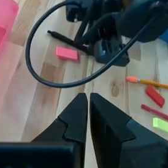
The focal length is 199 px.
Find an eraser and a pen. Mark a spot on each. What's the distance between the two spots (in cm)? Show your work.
Eraser: pixel (67, 53), depth: about 40.5 cm
Pen: pixel (59, 36), depth: about 41.9 cm
Offset in the image plane: about 4.1 cm
Depth offset = 41.9 - 40.5 = 1.4 cm
Straight-line distance = sqrt(offset in the image plane^2 + depth offset^2) = sqrt(4.1^2 + 1.4^2) = 4.3 cm
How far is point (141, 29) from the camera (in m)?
0.250
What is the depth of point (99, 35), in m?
0.315
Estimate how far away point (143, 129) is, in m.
0.067
